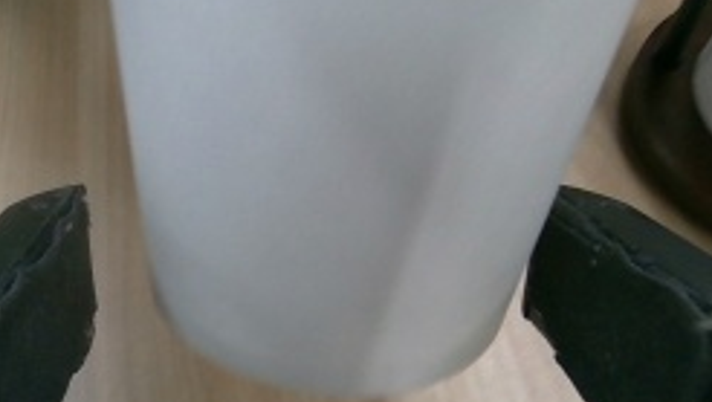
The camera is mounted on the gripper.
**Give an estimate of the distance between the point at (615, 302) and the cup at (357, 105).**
1.8 inches.

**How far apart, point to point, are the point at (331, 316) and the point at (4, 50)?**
8.7 inches.

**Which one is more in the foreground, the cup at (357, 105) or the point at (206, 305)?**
The cup at (357, 105).

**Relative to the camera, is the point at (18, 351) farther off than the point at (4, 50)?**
Nope.

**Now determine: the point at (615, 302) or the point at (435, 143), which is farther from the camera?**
The point at (615, 302).

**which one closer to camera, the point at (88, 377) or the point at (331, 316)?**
The point at (331, 316).

